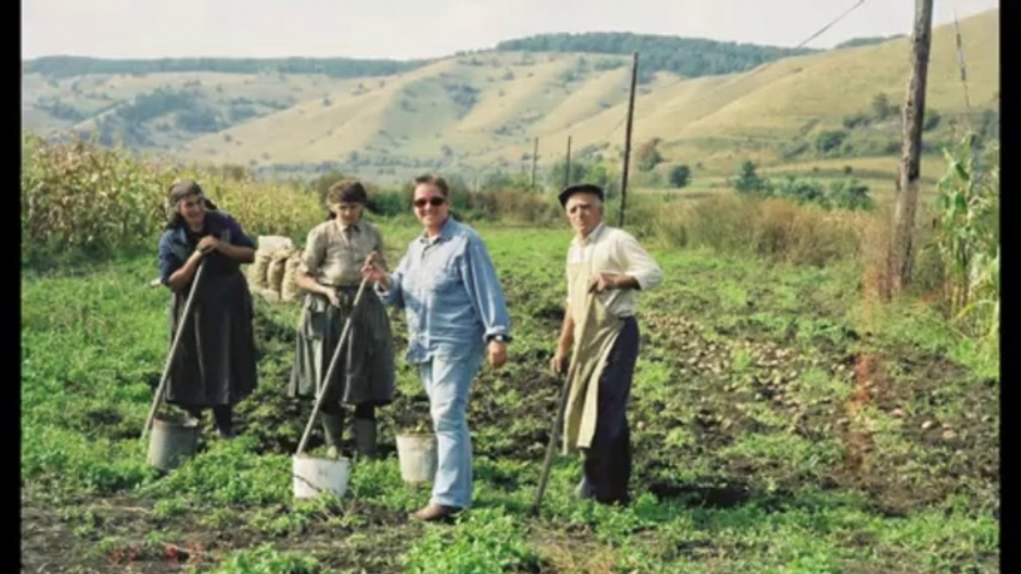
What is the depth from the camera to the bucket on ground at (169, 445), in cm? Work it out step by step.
Edge pixels: (167, 414), (167, 470)
Physical size across the view ~ 31.8 cm
Size in pixels = 470 - 414 = 56 px
Focal length ~ 1390 px
Distance = focal length * physical size / size in pixels = 1390 * 31.8 / 56 = 789.3 cm
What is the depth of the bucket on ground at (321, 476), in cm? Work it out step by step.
Edge pixels: (291, 471), (350, 471)
Physical size across the view ~ 30.0 cm
Size in pixels = 350 - 291 = 59 px
Distance = focal length * physical size / size in pixels = 1390 * 30.0 / 59 = 706.8 cm
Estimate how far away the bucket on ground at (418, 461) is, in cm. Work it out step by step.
Edge pixels: (415, 433), (415, 484)
Physical size across the view ~ 28.2 cm
Size in pixels = 484 - 433 = 51 px
Distance = focal length * physical size / size in pixels = 1390 * 28.2 / 51 = 768.6 cm
